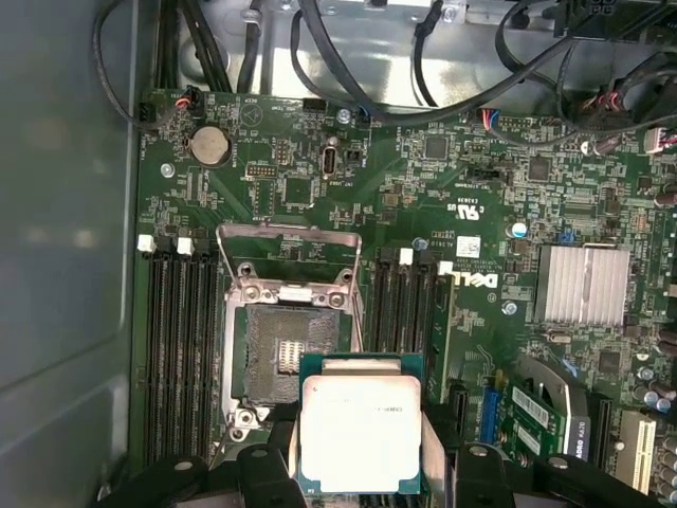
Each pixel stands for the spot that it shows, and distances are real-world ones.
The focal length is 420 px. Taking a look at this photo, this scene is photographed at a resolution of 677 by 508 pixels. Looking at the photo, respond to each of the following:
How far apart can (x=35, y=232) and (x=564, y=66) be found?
10.23 inches

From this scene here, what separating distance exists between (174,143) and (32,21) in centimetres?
8.7

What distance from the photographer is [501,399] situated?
0.224m

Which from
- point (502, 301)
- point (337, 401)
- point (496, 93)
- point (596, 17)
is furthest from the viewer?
point (502, 301)

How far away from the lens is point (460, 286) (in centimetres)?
23.6

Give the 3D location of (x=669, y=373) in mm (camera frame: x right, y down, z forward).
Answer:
(192, 66, 241)

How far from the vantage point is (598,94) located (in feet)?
0.737

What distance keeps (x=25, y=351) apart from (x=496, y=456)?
168 mm

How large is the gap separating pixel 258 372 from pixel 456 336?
0.114m

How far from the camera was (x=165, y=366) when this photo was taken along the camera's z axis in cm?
23.5

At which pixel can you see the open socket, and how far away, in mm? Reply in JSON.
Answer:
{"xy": [284, 356], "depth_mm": 235}

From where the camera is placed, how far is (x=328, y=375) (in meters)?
0.145

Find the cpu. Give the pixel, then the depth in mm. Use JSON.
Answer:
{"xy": [360, 428], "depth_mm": 141}

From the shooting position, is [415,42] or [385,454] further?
[415,42]

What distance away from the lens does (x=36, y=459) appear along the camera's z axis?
16.9 cm

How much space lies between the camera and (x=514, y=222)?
23.3cm

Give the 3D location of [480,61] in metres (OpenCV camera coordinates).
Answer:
(0.083, -0.115, 0.243)

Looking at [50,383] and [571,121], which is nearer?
[50,383]

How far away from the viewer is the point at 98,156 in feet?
0.643
